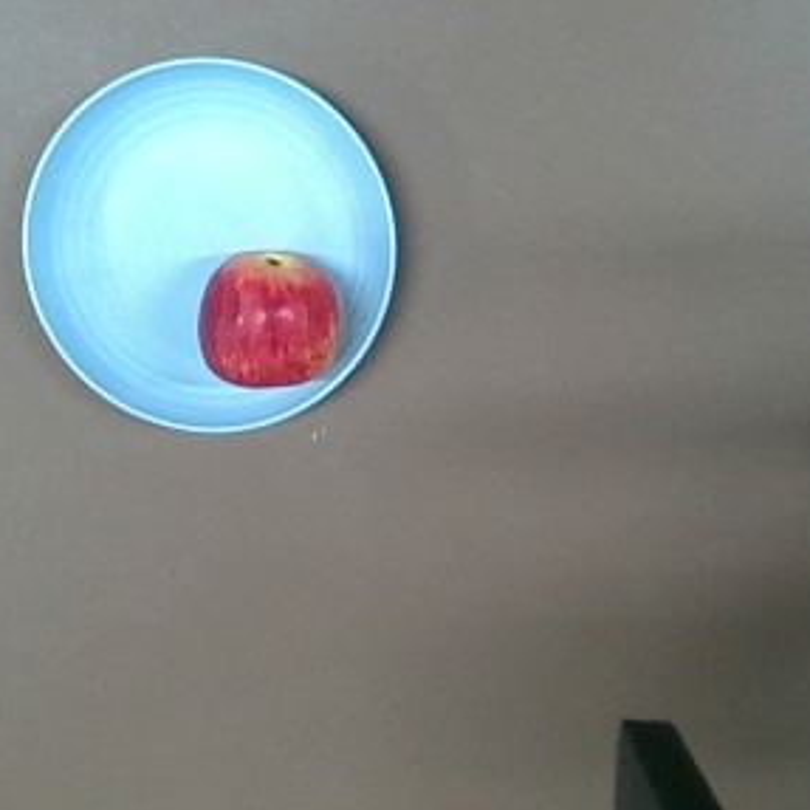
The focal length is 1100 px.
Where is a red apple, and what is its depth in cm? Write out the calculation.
Position in the image: (272, 300)
Endpoints: (198, 318), (337, 318)
Span in the image = 337 − 198 = 139 px
Physical span ≈ 7.0 cm
Distance = focal length × physical span / span in the image = 1100 × 7.0 / 139 = 55.4 cm
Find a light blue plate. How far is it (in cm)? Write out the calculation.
Position in the image: (190, 162)
Endpoints: (23, 244), (396, 244)
Span in the image = 396 − 23 = 373 px
Physical span ≈ 19.9 cm
Distance = focal length × physical span / span in the image = 1100 × 19.9 / 373 = 58.7 cm
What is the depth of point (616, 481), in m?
0.62
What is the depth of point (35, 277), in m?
0.59
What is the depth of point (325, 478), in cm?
62.8
